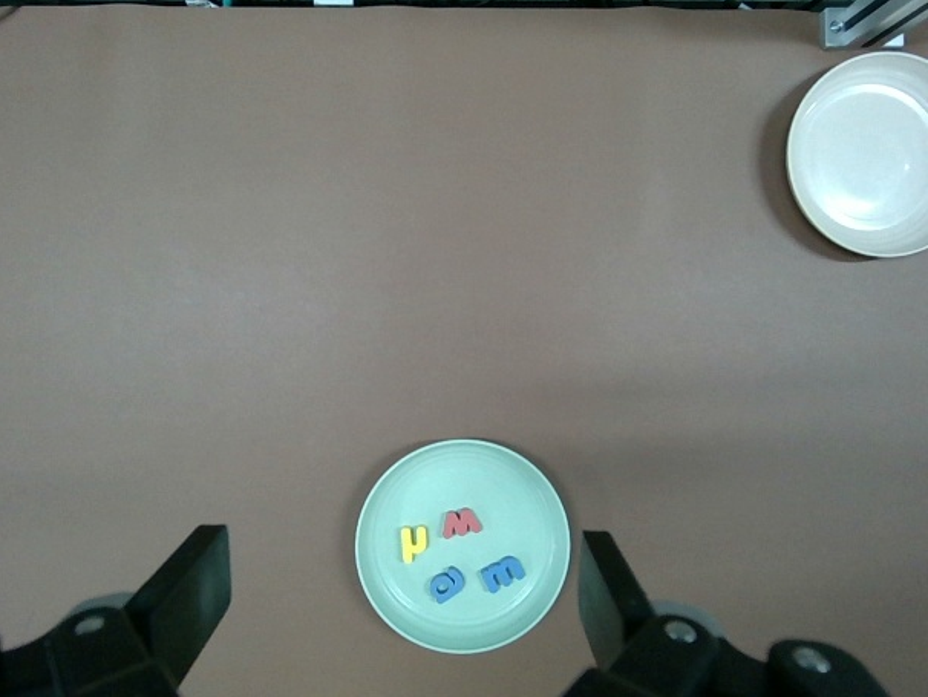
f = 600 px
For alignment with the round pale mint-green plate at (460, 474), the direction of travel is right.
The along-axis distance from the fingertips to the round pale mint-green plate at (460, 474) works out to 398 millimetres.
